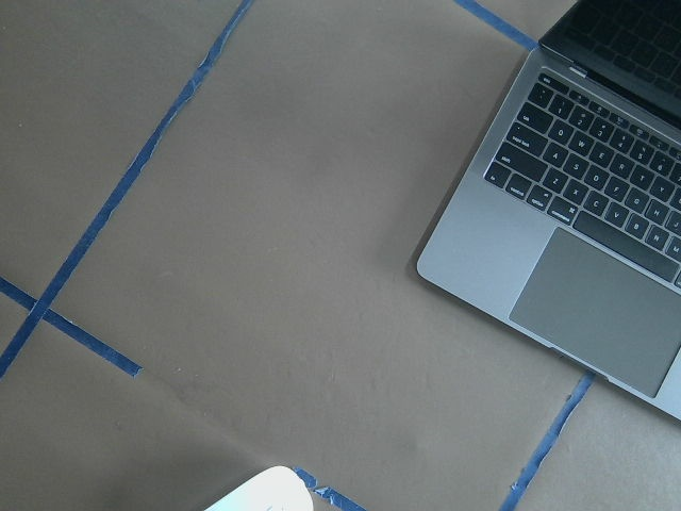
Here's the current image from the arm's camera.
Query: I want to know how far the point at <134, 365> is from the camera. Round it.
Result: 39 centimetres.
